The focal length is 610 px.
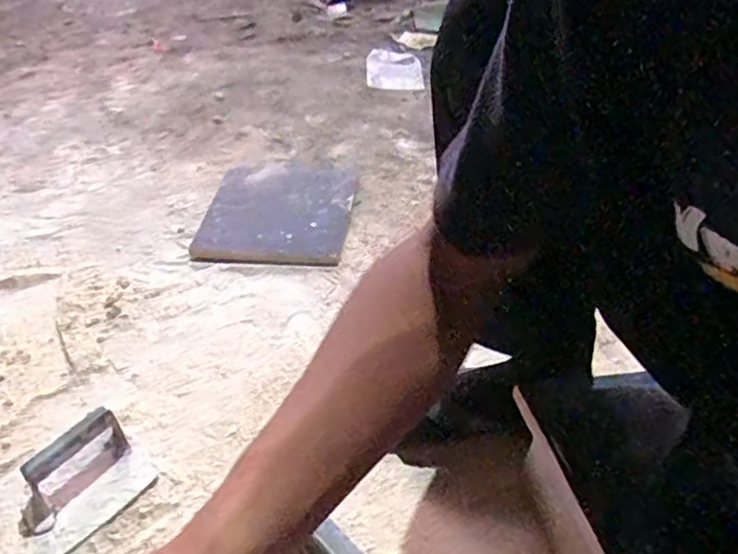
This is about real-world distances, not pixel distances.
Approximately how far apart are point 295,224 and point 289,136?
33.8cm

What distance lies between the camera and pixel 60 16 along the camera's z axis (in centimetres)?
198.2

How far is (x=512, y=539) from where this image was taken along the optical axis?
0.611m

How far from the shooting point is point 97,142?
1.240m

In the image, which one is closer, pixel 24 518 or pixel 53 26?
pixel 24 518

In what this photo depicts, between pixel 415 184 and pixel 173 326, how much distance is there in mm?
516

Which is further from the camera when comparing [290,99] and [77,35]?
[77,35]

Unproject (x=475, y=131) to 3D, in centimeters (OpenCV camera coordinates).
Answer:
(8.9, -12.5, 53.2)

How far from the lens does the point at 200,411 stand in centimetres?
72.6

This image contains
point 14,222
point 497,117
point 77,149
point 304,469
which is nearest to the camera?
point 304,469

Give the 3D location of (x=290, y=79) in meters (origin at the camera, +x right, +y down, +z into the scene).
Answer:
(-0.199, -0.494, 1.498)

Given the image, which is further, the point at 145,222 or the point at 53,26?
the point at 53,26

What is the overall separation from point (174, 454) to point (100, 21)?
1.804 meters

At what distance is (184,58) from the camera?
159.1cm

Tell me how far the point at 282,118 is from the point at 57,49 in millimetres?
907

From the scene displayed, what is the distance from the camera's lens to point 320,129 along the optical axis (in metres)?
1.299

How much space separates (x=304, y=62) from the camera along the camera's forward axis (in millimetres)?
1587

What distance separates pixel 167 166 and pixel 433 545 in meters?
0.866

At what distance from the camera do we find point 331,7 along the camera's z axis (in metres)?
1.938

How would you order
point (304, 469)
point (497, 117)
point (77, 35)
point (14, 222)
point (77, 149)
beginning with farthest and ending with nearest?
1. point (77, 35)
2. point (77, 149)
3. point (14, 222)
4. point (497, 117)
5. point (304, 469)

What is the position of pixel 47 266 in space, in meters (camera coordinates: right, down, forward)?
(-0.519, -0.018, 0.925)

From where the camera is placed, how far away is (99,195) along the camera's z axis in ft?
3.554

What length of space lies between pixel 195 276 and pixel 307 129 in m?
0.510
